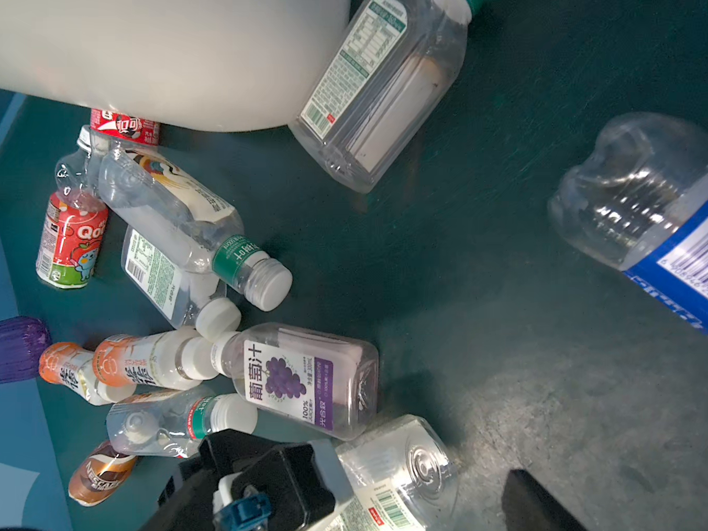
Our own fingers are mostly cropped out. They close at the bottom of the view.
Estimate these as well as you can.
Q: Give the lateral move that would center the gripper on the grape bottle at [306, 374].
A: 0.033m left
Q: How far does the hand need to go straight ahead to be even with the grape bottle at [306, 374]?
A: 0.152m
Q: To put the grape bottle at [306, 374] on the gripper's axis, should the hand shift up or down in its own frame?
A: down
